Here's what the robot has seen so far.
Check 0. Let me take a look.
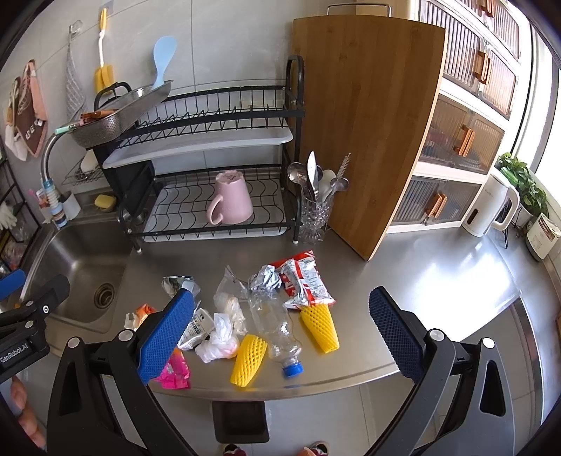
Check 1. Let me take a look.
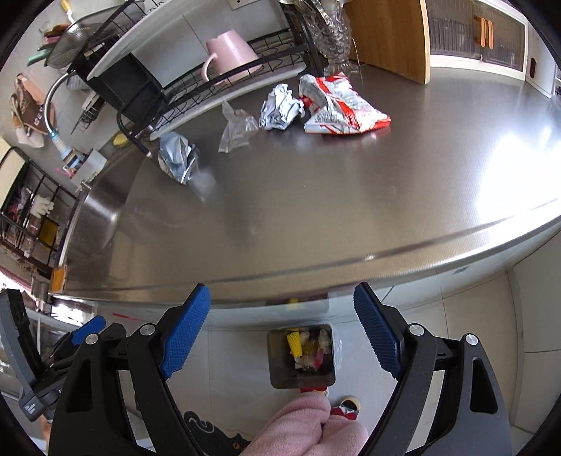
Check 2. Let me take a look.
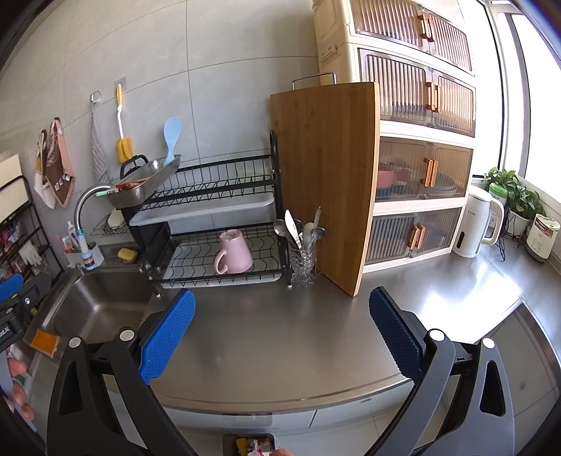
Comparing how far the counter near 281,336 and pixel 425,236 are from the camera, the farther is pixel 425,236.
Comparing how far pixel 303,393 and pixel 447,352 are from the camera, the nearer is pixel 447,352.
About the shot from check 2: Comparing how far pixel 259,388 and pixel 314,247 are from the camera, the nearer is pixel 259,388.
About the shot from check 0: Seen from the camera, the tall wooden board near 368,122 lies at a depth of 31.9 cm.
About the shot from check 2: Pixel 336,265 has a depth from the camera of 54.5 cm.
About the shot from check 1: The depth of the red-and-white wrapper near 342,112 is 20.5 cm.
